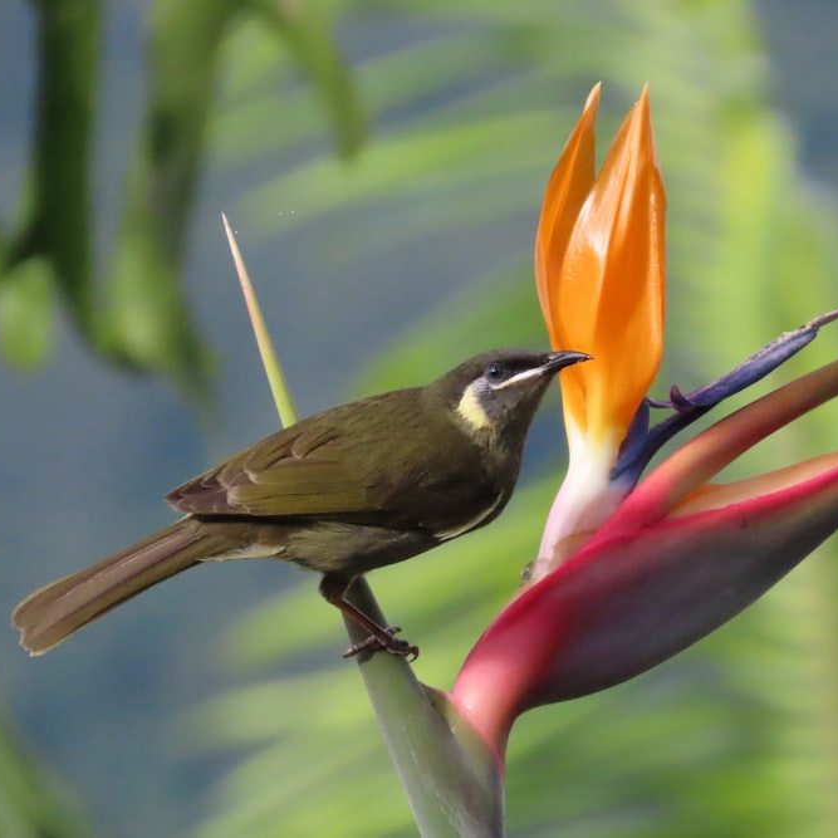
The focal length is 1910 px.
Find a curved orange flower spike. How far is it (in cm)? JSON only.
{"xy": [601, 307], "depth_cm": 54.6}
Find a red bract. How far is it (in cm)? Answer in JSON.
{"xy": [689, 548], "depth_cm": 55.2}
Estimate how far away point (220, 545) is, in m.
0.57
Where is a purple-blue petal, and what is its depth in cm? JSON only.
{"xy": [705, 398], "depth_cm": 56.7}
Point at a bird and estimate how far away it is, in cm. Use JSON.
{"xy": [333, 495], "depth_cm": 57.9}
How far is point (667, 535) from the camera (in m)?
0.55
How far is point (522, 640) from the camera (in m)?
0.55
